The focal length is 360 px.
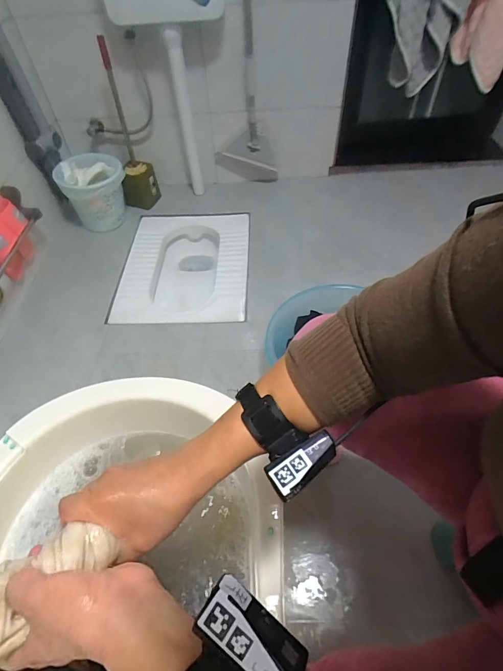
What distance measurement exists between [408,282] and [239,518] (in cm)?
52.3

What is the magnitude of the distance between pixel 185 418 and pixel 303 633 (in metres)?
0.421

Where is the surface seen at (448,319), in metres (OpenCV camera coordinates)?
(0.132, -0.010, 0.245)

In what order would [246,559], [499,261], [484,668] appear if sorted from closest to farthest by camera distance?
[499,261] → [484,668] → [246,559]

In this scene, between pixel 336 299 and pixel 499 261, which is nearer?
pixel 499 261

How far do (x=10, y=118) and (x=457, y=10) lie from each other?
60.23 inches

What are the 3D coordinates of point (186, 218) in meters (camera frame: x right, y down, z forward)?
(-0.260, -0.471, 1.462)

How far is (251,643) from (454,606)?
615mm

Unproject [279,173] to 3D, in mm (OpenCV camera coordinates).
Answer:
(116, -678, 1521)

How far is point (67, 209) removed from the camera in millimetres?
1421

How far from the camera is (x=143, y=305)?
123.6 centimetres

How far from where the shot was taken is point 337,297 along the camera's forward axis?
0.993m

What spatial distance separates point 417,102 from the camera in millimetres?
1469

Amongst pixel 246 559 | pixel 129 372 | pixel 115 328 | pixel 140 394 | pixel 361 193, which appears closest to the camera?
pixel 246 559

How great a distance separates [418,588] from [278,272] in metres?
0.931

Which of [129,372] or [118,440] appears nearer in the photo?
[118,440]

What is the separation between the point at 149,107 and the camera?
140.9cm

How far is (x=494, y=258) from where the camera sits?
21.1cm

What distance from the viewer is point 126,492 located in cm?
33.0

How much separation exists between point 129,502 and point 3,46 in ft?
4.574

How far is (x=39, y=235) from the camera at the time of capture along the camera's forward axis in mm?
1267

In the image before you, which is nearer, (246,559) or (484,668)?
(484,668)

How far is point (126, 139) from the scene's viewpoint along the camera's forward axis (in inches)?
57.57
